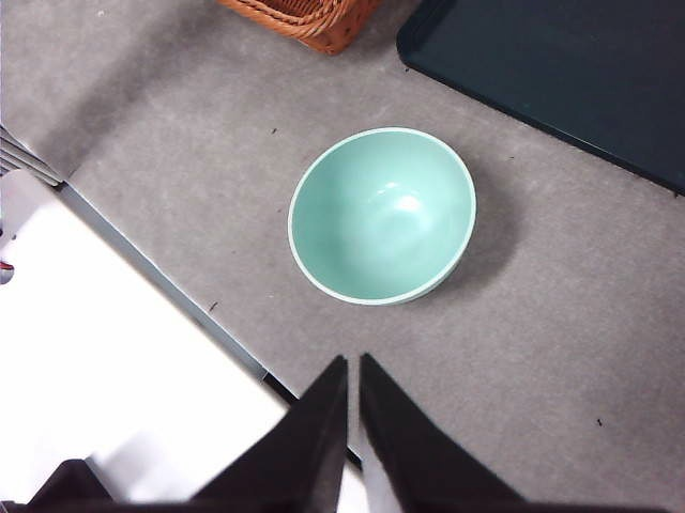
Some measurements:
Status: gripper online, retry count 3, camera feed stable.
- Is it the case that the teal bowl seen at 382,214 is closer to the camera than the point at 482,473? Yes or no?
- no
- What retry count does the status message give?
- 3
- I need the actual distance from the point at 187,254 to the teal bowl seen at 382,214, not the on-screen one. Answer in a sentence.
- The distance is about 16.8 centimeters.
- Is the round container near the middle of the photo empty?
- Yes, it's empty.
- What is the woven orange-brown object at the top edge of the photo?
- It looks like a wicker basket, only partly in view.
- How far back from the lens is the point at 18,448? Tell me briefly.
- Roughly 38.7 centimeters from the viewpoint.
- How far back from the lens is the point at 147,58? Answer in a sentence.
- It's about 49.7 centimeters away.
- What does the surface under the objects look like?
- It's a flat, mottled grey-brown surface with a few small dark specks.
